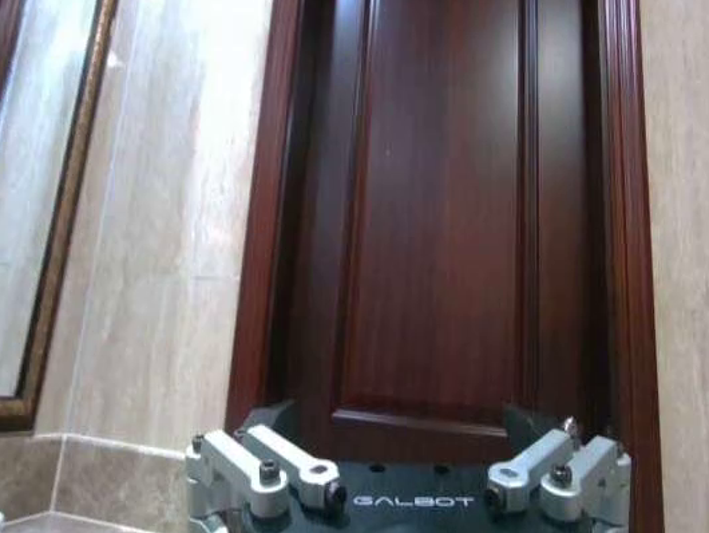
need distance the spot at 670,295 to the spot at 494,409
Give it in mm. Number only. 343
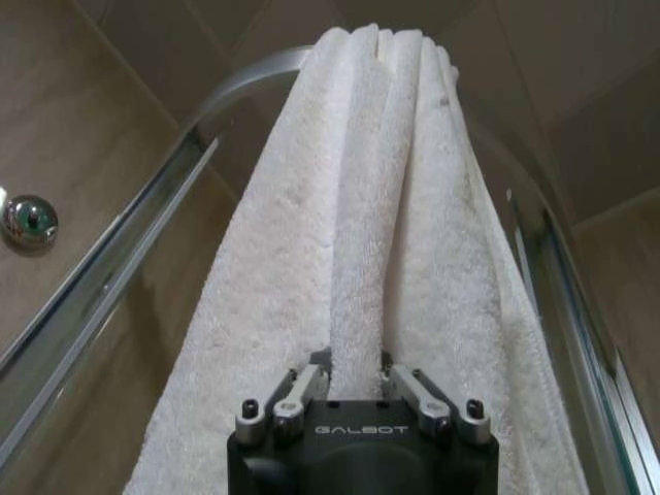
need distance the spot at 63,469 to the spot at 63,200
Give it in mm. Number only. 452
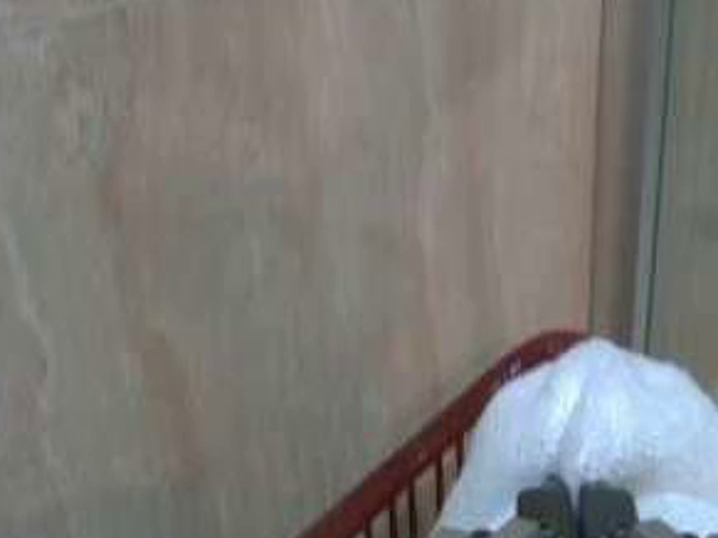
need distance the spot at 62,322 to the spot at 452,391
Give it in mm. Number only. 248
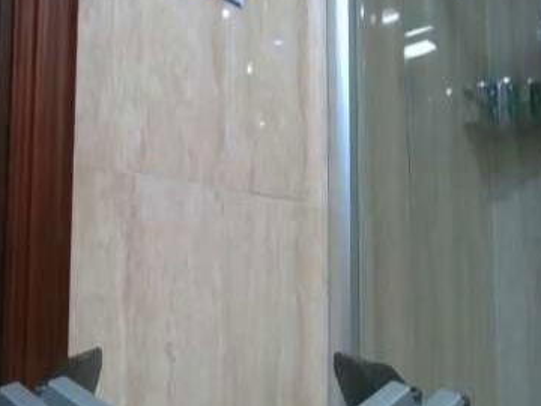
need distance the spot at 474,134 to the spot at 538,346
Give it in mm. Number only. 232
